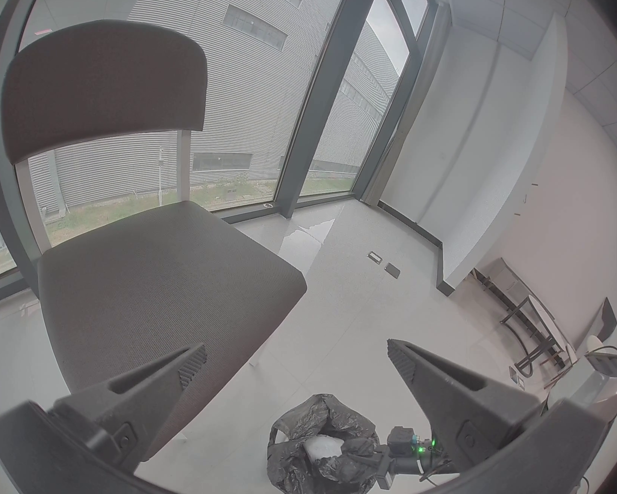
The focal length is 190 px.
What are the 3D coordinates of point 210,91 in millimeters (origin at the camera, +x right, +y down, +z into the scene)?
(-407, -677, 638)

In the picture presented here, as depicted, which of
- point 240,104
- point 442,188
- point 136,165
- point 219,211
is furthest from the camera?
point 442,188

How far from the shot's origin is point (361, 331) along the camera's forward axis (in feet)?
2.840

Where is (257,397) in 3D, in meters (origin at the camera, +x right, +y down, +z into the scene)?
(-0.148, 0.468, 0.497)

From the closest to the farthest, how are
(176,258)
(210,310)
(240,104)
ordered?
(210,310) → (176,258) → (240,104)

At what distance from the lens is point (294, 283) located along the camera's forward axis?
33.4cm

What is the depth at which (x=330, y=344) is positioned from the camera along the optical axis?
29.70 inches

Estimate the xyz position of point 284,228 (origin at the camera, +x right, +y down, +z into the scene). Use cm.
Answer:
(-16.2, -12.5, 132.1)

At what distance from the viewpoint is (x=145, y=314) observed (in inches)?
7.06

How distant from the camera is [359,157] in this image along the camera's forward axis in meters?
2.177

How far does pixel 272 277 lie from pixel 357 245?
130.5 centimetres

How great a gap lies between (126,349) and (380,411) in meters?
0.816

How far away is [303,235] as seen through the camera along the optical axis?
134.4 centimetres

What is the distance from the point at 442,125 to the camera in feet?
6.368

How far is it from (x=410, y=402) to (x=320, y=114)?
1546 millimetres

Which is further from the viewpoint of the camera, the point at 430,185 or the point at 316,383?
the point at 430,185

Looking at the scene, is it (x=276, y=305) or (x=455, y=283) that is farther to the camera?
(x=455, y=283)

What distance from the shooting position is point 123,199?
0.588 m

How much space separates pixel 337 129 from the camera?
150.4 centimetres

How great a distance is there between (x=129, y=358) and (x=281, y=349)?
59.4 cm

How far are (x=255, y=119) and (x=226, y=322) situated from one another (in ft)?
3.452

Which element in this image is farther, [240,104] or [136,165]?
[240,104]

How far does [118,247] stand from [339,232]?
58.54 inches
